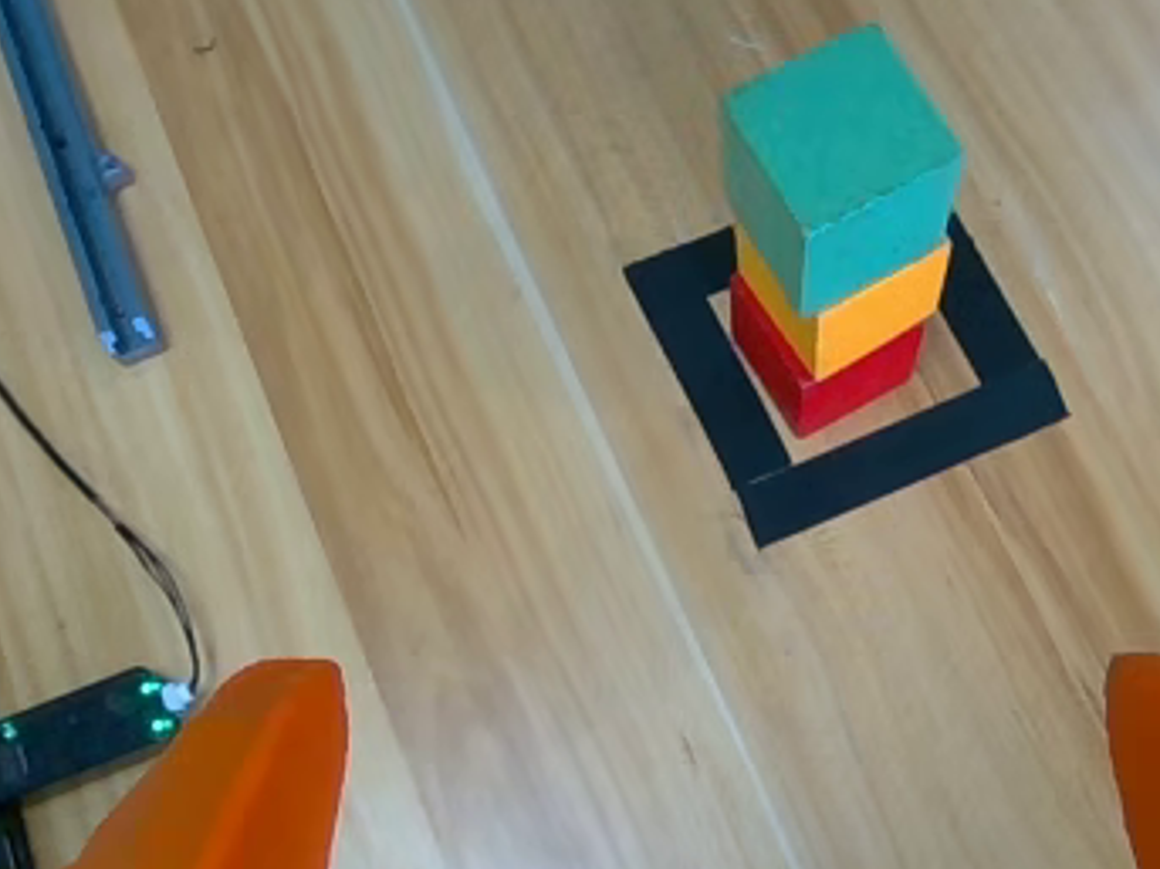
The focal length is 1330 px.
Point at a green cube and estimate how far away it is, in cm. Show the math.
Position in the image: (837, 147)
Endpoints: (786, 66), (895, 268)
Apparent size = sqrt((895 - 786)^2 + (268 - 66)^2) = 230 px
True size: about 5.3 cm
Depth = focal length * true size / apparent size = 1330 * 5.3 / 230 = 30.6 cm
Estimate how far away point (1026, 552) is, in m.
0.388
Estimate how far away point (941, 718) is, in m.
0.379
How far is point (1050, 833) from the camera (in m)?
0.370
